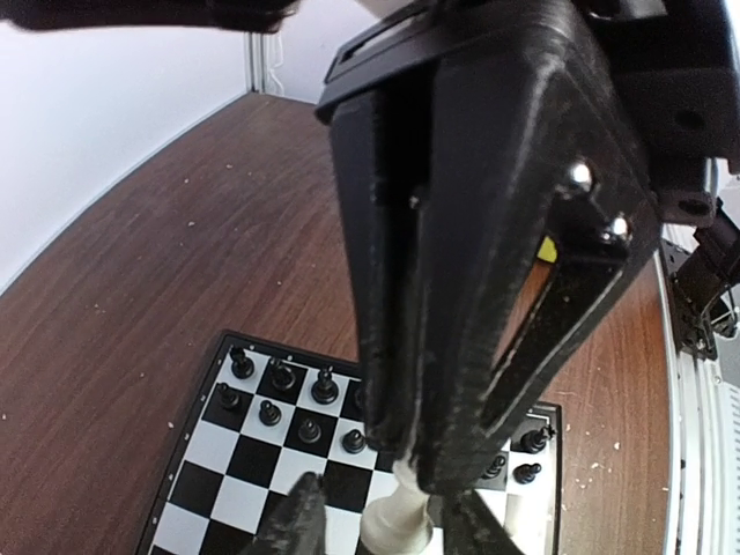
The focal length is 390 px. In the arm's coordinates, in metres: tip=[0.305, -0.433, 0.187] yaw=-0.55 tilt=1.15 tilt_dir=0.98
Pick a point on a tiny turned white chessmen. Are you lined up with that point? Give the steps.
Tiny turned white chessmen: at (394, 523)
Spot straight below the gripper: (384, 490)
Gap right in the picture ≈ 0.002 m
Gap up in the picture ≈ -0.009 m
Picture right, in the arm's axes = (cos(yaw), sin(yaw)) = (cos(-0.55), sin(-0.55)) = (0.853, -0.523)
Picture up, in the arm's axes = (-sin(yaw), cos(yaw)) = (0.523, 0.853)
Move = gap right * picture right + gap up * picture up = 0.002 * (0.853, -0.523) + (-0.009) * (0.523, 0.853) = (-0.003, -0.009) m
New position = tip + move = (0.305, -0.433) + (-0.003, -0.009) = (0.302, -0.442) m
Length of the move = sqrt((-0.003)^2 + (-0.009)^2) = 0.009 m
Lined up (within 0.02 m)? 0.009 < 0.02, so yes
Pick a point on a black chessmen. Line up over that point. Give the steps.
Black chessmen: at (325, 390)
Spot straight below the gripper: (384, 490)
Gap right in the picture ≈ -0.029 m
Gap up in the picture ≈ 0.099 m
Picture right, in the arm's axes = (cos(yaw), sin(yaw)) = (cos(-0.55), sin(-0.55)) = (0.853, -0.523)
Picture up, in the arm's axes = (-sin(yaw), cos(yaw)) = (0.523, 0.853)
Move = gap right * picture right + gap up * picture up = -0.029 * (0.853, -0.523) + 0.099 * (0.523, 0.853) = (0.027, 0.100) m
New position = tip + move = (0.305, -0.433) + (0.027, 0.100) = (0.332, -0.333) m
Length of the move = sqrt(0.027^2 + 0.100^2) = 0.104 m
Already lined up (within 0.02 m)? 0.104 >= 0.02, so no
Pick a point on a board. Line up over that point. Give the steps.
Board: at (235, 465)
Spot straight below the gripper: (384, 490)
Gap right in the picture ≈ -0.086 m
Gap up in the picture ≈ 0.041 m
Picture right, in the arm's axes = (cos(yaw), sin(yaw)) = (cos(-0.55), sin(-0.55)) = (0.853, -0.523)
Picture up, in the arm's axes = (-sin(yaw), cos(yaw)) = (0.523, 0.853)
Move = gap right * picture right + gap up * picture up = -0.086 * (0.853, -0.523) + 0.041 * (0.523, 0.853) = (-0.052, 0.080) m
New position = tip + move = (0.305, -0.433) + (-0.052, 0.080) = (0.253, -0.353) m
Length of the move = sqrt((-0.052)^2 + 0.080^2) = 0.095 m
Already lined up (within 0.02 m)? 0.095 >= 0.02, so no
